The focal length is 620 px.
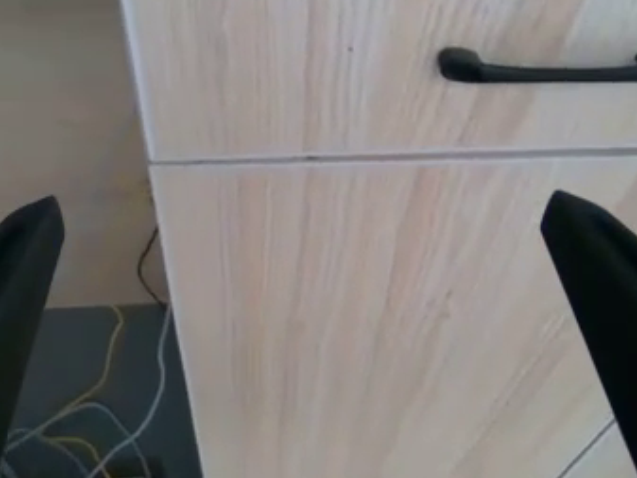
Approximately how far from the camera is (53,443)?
3.479 ft

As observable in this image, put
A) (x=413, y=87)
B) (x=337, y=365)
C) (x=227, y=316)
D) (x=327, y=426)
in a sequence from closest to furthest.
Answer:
1. (x=413, y=87)
2. (x=227, y=316)
3. (x=337, y=365)
4. (x=327, y=426)

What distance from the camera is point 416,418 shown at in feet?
2.586

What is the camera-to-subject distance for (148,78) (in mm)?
325

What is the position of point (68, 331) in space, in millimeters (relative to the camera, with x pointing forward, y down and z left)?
(1169, 183, 491)

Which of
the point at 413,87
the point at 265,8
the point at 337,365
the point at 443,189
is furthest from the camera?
the point at 337,365

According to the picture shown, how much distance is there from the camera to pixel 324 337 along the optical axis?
1.958 feet

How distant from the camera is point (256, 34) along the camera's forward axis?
0.316 metres

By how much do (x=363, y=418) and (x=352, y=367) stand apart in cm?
14.1

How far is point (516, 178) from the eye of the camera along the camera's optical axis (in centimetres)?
44.7

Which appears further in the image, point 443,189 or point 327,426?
point 327,426

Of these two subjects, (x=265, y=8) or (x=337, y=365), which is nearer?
(x=265, y=8)

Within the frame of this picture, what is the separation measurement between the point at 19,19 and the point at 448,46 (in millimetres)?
696

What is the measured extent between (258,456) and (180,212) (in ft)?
1.557

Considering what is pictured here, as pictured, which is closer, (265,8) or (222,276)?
(265,8)

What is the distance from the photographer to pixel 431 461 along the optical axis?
2.967ft

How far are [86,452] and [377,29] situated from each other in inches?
38.78

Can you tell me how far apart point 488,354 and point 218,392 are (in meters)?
0.288

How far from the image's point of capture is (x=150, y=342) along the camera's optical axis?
1.173 metres

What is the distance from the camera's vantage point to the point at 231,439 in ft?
2.404

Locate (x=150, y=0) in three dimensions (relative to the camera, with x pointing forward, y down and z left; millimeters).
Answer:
(289, -114, 81)

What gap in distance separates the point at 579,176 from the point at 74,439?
3.148 feet

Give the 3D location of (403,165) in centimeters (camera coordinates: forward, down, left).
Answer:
(41.5, -4.8, -5.5)
